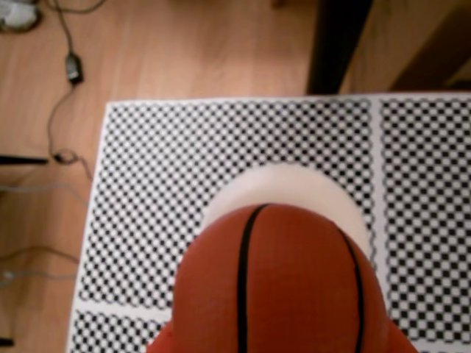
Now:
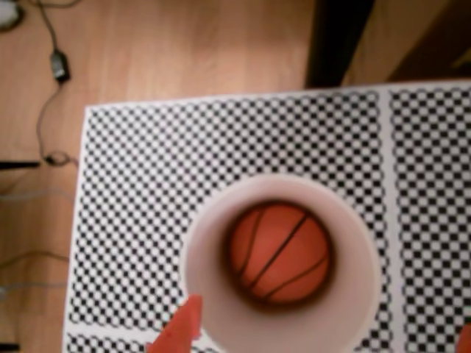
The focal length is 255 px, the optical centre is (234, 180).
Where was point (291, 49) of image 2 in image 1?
[297, 63]
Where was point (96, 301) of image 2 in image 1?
[105, 280]
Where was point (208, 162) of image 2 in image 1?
[216, 156]
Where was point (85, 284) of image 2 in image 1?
[96, 265]
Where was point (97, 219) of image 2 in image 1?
[111, 204]
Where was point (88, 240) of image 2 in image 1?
[102, 223]
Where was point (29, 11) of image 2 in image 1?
[48, 14]
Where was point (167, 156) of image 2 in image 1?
[178, 149]
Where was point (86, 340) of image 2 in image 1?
[93, 316]
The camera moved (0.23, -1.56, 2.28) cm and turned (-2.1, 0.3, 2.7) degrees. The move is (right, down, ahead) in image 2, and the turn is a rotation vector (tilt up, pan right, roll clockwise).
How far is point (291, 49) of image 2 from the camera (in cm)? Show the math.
In image 1: (297, 63)
Lens distortion: small
With the camera's turn undone = (297, 63) rotated by (2.1, -0.3, -2.7) degrees = (291, 49)
Disparity in x = 291 - 291 = 0 px, too small to triangulate
Depth ≈ 88.4 cm
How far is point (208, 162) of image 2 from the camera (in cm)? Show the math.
In image 1: (216, 156)
Lens distortion: small
With the camera's turn undone = (216, 156) rotated by (2.1, -0.3, -2.7) degrees = (213, 147)
Disparity in y = 147 - 162 = -15 px
Pixels from centre = 147 - 180 = -33 px
Depth = (focal length · move down - pixels from centre · move ahead) / disparity = (255 · (-1.56) - (-33) · 2.28) / (-15) = (-397.8 - (-75.24)) / (-15) = -322.56 / (-15) = 21.5 cm
